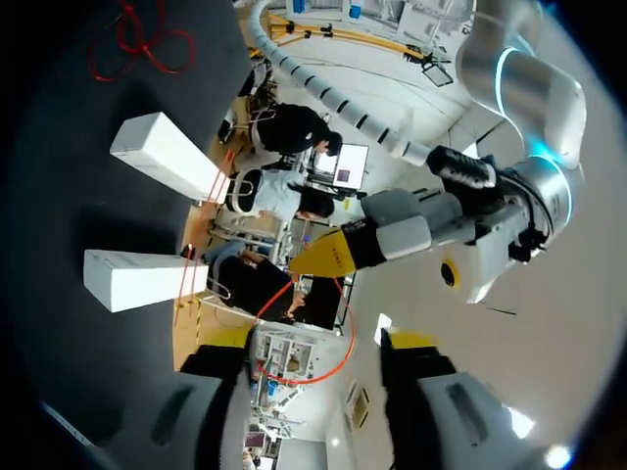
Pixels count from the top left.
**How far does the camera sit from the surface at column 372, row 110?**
Estimated at 2.52 m.

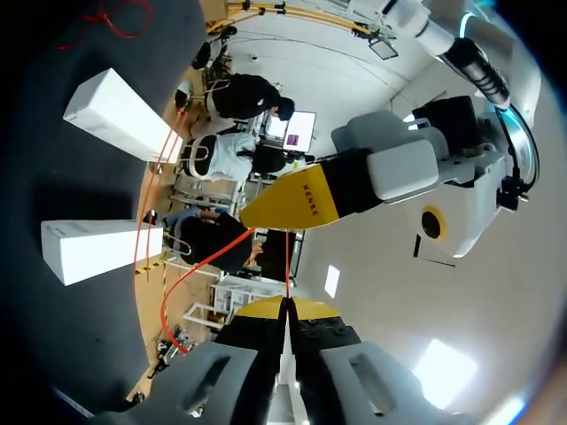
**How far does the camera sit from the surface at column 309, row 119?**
Estimated at 2.30 m.

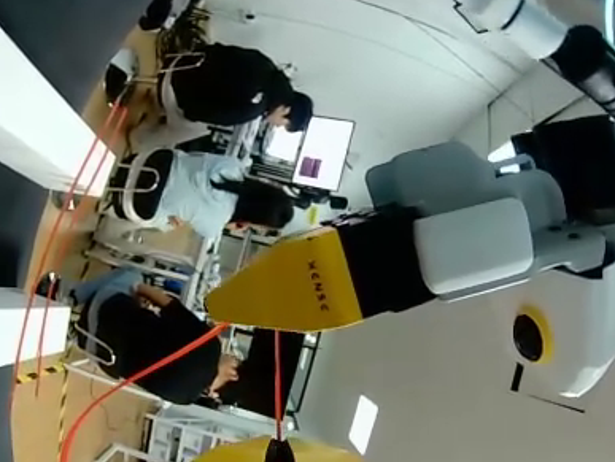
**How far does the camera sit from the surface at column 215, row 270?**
Estimated at 1.89 m.

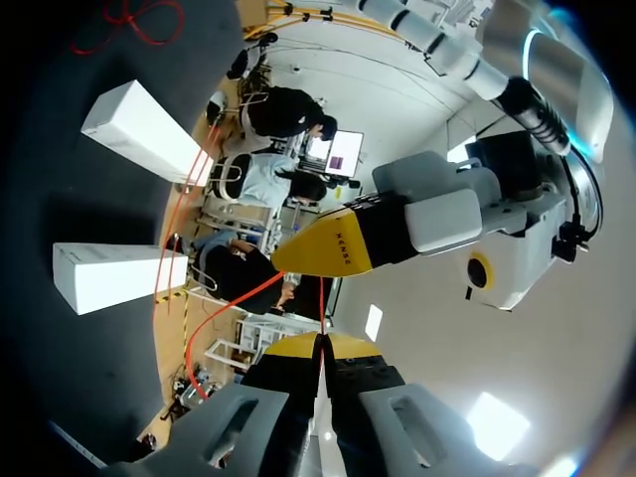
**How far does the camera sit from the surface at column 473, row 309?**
Estimated at 1.44 m.

